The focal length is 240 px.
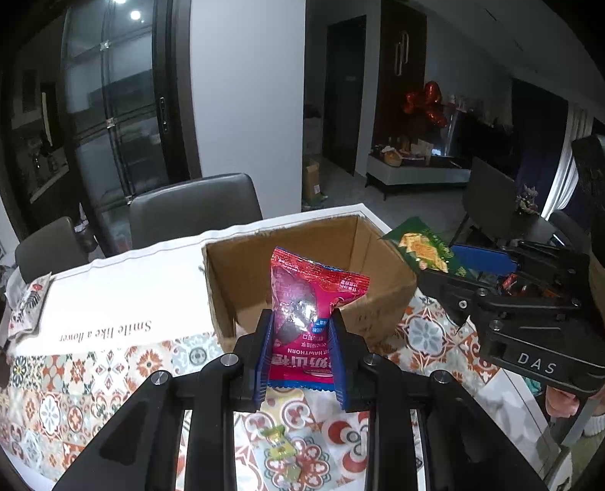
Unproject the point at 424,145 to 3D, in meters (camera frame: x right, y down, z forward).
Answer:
(1.368, -1.139, 2.218)

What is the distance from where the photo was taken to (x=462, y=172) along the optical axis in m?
2.50

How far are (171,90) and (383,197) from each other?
216.7 centimetres

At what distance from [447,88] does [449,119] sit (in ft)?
1.40

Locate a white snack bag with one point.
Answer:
(27,305)

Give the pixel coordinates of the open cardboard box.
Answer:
(242,271)

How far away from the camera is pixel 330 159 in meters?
3.30

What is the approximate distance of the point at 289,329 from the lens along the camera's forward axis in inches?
4.34

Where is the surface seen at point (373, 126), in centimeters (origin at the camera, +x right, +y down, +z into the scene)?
(75.4, -127.4, 220.3)

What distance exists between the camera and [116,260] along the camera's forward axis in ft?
1.56

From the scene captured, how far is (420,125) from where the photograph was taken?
2.21 m

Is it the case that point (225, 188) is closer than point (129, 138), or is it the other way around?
point (225, 188)

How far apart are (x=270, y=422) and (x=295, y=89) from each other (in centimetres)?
137.2

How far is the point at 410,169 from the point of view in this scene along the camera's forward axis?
2168 mm

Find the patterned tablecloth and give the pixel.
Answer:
[55,397]

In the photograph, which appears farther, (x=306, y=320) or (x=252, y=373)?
(x=306, y=320)

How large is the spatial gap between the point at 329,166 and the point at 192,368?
310.4cm

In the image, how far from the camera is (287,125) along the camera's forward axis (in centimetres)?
120.2

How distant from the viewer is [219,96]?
963 millimetres

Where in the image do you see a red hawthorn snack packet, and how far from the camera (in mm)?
(309, 302), 113 mm

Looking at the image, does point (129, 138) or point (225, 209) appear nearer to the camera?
point (225, 209)
